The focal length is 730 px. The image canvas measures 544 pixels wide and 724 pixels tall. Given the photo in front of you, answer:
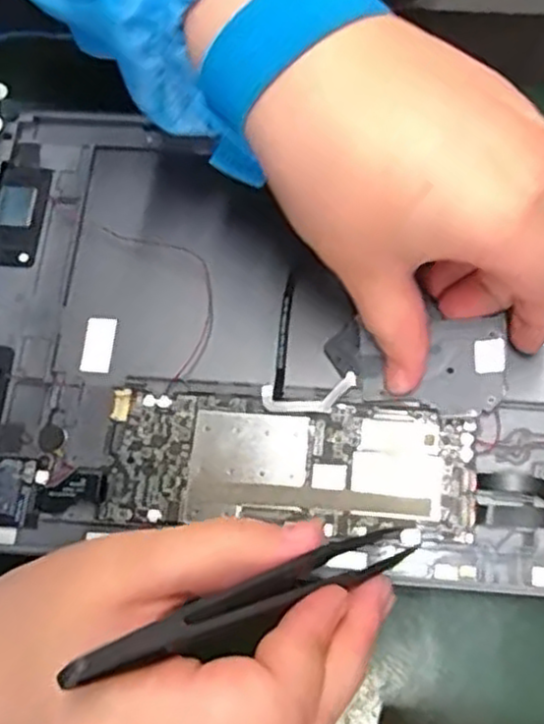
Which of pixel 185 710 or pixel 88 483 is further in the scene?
pixel 88 483

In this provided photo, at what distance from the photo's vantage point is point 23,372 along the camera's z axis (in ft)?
0.90

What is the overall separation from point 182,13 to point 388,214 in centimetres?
7.6

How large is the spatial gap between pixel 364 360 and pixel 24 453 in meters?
0.12

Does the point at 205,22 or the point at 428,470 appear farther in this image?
the point at 428,470

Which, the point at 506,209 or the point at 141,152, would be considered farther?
the point at 141,152

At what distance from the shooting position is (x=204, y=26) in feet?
0.66

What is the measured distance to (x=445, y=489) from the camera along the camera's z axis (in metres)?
0.24

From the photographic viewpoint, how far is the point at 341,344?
257mm

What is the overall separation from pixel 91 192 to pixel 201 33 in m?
0.11

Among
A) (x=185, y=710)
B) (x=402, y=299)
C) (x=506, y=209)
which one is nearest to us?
(x=185, y=710)

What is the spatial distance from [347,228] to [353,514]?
0.10 m

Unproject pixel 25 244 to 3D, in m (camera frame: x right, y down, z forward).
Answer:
(-0.091, -0.044, 0.287)

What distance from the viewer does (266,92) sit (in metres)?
0.20

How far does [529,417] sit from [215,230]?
0.14 m

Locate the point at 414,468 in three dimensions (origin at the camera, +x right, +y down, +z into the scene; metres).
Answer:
(0.048, 0.036, 0.242)

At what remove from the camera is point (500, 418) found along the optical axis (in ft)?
0.80

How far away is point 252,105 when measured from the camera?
0.20 m

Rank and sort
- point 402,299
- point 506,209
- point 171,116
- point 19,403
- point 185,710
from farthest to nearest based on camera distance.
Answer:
point 19,403
point 171,116
point 402,299
point 506,209
point 185,710

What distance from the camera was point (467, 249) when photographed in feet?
0.63

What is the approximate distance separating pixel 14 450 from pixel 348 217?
14.4 centimetres

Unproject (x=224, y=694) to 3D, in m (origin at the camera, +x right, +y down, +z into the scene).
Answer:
(-0.010, 0.074, 0.165)

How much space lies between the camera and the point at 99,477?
255 mm
